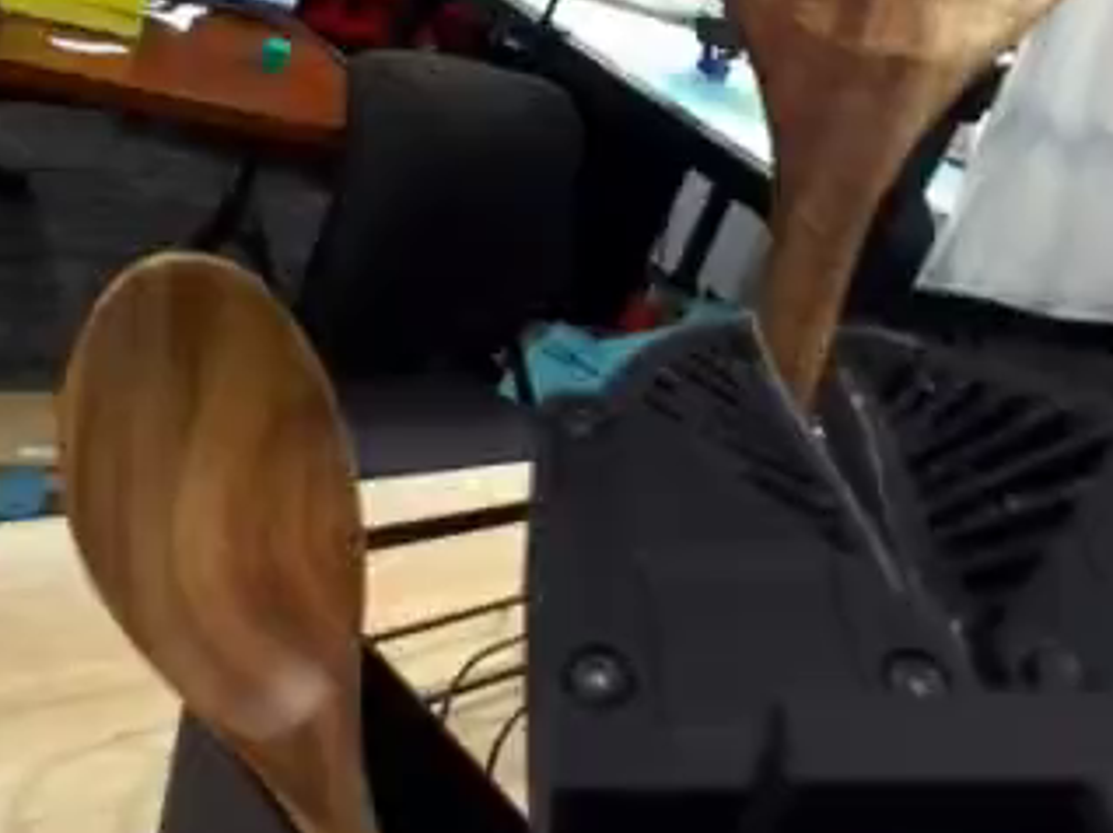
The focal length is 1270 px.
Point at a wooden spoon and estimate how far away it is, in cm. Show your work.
Position in the image: (208, 453)
Edges: (185, 257), (241, 755)
Size in the image = √((241 - 185)² + (755 - 257)²) = 501 px
True size ≈ 9.6 cm
Distance = focal length · true size / size in the image = 1270 · 9.6 / 501 = 24.3 cm
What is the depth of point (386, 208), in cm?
156.2
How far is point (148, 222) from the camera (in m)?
3.155
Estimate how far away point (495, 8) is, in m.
2.511
